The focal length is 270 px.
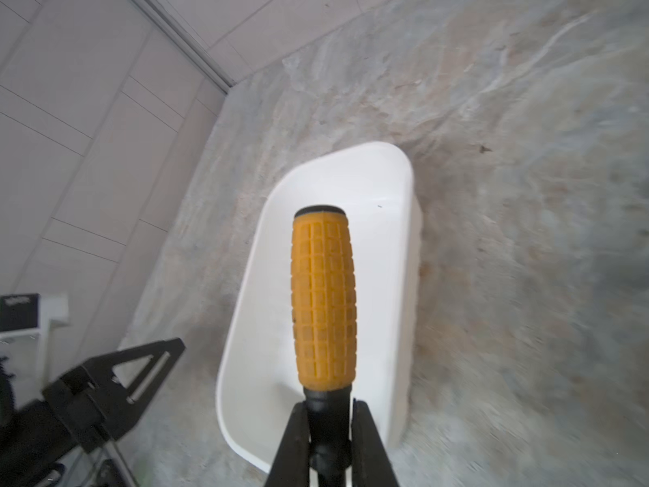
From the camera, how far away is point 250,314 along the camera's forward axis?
281mm

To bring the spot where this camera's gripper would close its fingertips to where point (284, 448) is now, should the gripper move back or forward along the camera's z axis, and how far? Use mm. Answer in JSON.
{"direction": "back", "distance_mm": 27}

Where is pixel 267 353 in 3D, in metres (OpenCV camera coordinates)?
(-0.059, 0.108, 0.284)

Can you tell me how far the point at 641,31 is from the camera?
19.9cm

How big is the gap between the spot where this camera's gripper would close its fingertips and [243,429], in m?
0.190

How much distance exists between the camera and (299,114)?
47.0 centimetres

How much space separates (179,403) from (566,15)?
60.0cm

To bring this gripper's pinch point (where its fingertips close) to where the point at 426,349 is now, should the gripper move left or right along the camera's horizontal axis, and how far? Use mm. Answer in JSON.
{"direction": "right", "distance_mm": 78}

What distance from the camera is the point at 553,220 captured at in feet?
0.621

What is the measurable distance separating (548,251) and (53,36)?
0.813 m

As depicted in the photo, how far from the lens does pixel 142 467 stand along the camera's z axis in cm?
38.6

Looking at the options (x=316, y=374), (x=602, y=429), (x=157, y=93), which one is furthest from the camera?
(x=157, y=93)

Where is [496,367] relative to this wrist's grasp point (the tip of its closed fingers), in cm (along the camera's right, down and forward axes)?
(11.5, 2.5, 8.6)

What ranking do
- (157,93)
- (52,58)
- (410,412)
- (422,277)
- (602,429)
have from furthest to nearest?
(157,93) → (52,58) → (422,277) → (410,412) → (602,429)

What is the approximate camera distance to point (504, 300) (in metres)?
0.190

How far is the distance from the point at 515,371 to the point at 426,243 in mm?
111

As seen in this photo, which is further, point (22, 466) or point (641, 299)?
point (22, 466)

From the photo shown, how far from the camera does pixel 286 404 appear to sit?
26.9 cm

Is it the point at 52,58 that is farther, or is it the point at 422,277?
the point at 52,58

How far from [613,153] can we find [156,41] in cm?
83.1

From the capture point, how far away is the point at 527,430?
15.8cm

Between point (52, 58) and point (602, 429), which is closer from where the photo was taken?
point (602, 429)

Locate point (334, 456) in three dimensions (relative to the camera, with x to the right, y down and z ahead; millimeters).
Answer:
(3, 50, 67)

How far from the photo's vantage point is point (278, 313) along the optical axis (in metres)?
0.302

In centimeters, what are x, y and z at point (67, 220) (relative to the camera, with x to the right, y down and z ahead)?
(-49.3, -4.0, 55.1)

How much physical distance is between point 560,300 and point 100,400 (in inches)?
14.39

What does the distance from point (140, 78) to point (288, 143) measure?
1.420 ft
